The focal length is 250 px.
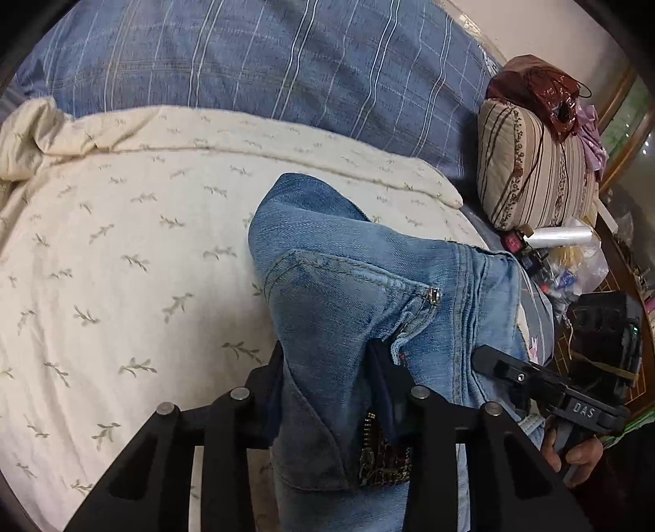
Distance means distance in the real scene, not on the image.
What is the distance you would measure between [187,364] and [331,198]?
133 millimetres

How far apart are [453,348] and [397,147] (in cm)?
44.6

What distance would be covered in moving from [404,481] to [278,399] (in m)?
0.065

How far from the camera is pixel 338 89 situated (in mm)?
330

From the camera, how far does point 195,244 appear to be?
0.163 metres

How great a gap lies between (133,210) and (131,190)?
2.9cm

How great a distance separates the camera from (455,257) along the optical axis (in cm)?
14.8

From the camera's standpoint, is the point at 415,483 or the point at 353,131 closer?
the point at 415,483

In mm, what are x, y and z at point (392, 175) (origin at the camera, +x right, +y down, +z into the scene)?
(102, -165, 358)

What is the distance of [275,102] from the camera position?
312 millimetres

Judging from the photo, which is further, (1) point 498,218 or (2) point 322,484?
(1) point 498,218

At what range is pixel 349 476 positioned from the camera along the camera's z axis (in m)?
0.081

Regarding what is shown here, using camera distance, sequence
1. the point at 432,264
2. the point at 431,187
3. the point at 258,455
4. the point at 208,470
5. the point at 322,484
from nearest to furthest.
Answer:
the point at 208,470, the point at 322,484, the point at 258,455, the point at 432,264, the point at 431,187

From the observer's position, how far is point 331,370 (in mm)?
100

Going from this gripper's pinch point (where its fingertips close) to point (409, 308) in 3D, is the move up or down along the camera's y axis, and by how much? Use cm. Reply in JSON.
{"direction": "up", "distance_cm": 2.1}

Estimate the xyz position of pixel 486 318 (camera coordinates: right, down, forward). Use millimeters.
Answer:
(111, 25, 148)

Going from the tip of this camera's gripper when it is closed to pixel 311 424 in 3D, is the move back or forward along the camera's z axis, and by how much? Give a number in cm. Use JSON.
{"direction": "back", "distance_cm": 4.2}

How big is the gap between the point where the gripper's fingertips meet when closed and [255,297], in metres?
0.062

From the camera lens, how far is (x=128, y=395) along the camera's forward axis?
95 millimetres

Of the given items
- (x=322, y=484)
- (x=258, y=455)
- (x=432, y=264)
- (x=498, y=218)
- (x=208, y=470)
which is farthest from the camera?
(x=498, y=218)

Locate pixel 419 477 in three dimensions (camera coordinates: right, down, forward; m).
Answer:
(0.023, 0.047, 0.044)

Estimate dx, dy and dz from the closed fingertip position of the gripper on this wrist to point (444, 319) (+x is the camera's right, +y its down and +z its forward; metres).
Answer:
(0.068, -0.013, 0.003)

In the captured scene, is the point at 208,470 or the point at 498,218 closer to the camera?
the point at 208,470

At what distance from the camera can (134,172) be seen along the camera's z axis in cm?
17.6

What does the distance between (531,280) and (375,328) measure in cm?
63.4

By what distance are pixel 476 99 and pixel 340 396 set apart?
712mm

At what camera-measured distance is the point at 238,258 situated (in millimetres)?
172
